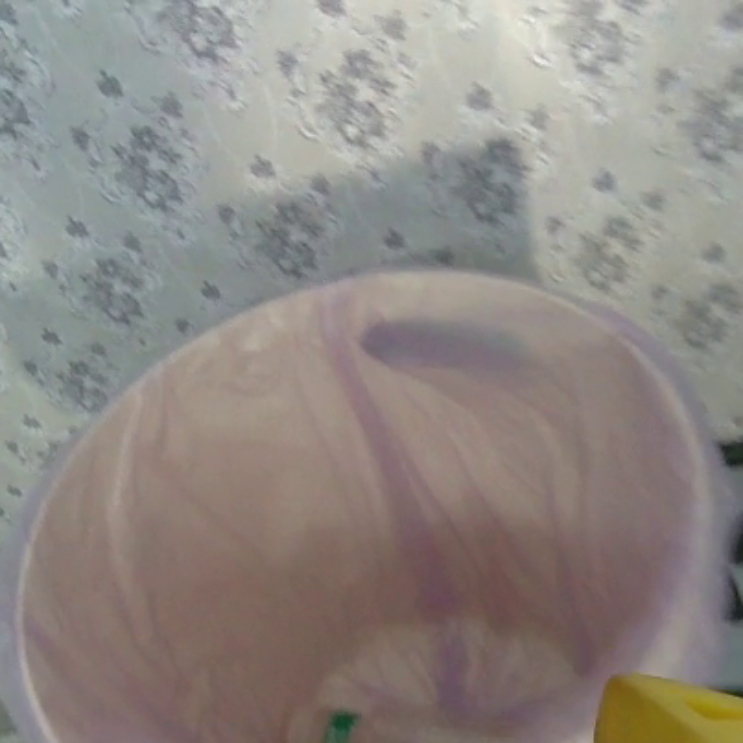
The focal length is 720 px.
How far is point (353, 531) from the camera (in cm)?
47.4
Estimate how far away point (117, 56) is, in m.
0.351
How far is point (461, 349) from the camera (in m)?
0.353
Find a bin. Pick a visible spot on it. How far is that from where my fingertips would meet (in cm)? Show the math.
Where the fingertips would meet: at (289, 715), depth ~ 9.3 cm
Bin: at (41, 611), depth ~ 28.9 cm
Ahead = object depth - fingertip depth = 28.9 - 9.3 = 19.6 cm
Right of the fingertips ~ -9.7 cm
Down from the fingertips ~ 3.2 cm
Straight-line distance = sqrt(ahead**2 + right**2 + down**2) = sqrt(19.6**2 + (-9.7)**2 + 3.2**2) = 22.1 cm
